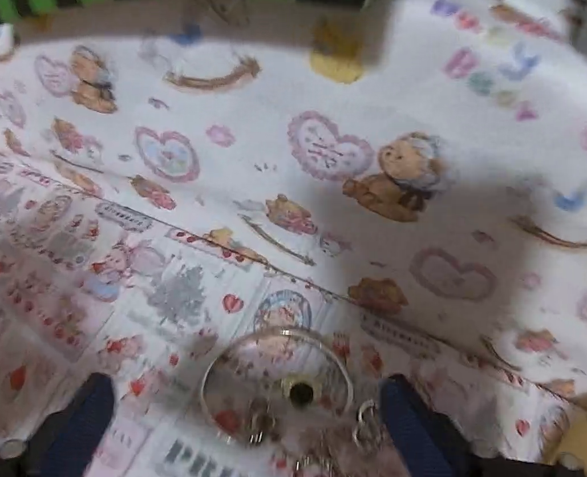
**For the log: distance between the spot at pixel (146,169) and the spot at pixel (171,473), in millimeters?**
approximately 142 mm

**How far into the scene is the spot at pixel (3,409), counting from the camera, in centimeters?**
approximately 11.3 cm

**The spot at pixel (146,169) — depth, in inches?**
approximately 6.2 in

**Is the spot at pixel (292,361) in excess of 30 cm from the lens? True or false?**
false

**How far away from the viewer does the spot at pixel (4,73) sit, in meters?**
approximately 0.132 m

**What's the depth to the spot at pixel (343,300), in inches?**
approximately 6.8 in

